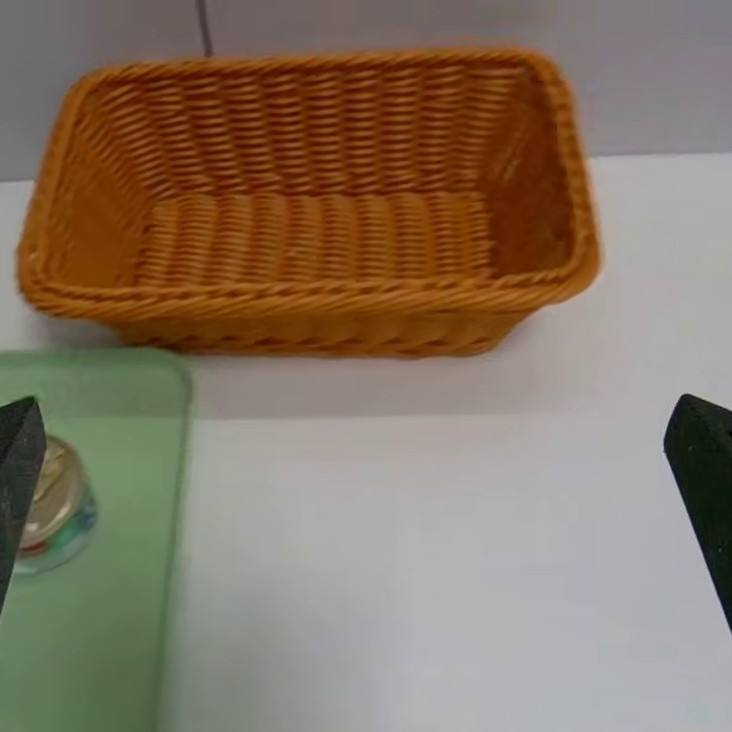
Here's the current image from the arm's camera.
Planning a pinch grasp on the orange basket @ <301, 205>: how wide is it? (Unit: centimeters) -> around 18.1 cm
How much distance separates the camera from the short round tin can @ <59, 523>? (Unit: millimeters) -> around 400 mm
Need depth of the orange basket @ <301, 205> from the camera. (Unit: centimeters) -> around 53.5 cm
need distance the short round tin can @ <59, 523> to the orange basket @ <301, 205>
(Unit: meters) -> around 0.268 m
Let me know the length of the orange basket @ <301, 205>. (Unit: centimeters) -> around 29.4 cm
